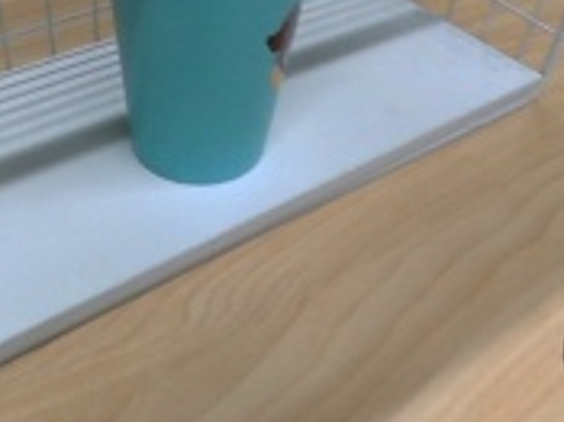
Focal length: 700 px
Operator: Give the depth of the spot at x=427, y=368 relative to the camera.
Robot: approx. 26.7 centimeters
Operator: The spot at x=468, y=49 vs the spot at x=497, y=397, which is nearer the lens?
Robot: the spot at x=497, y=397
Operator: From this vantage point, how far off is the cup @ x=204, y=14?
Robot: approx. 25.0 centimeters
